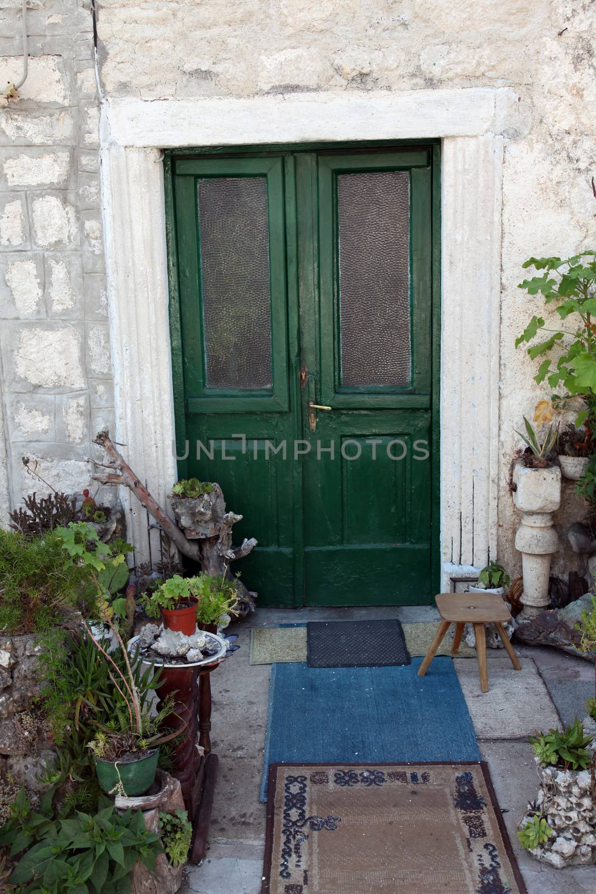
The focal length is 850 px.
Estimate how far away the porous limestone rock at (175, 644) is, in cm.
330.9
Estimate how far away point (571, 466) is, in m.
4.59
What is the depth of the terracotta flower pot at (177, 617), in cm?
331.6
